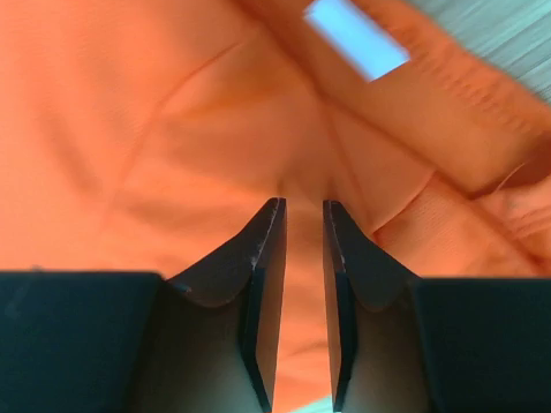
Q1. Would the orange t-shirt at (141, 88) remain out ahead of the end effector after it moves 59 mm forward?
A1. no

Q2. In this wrist-cam shot, is the orange t-shirt at (141, 88) on the left or the right side of the fingers?
A2. left

Q3. Distance between end-effector fingertips and the small white scrap at (338, 20) (millimetres)?
A3. 63 mm

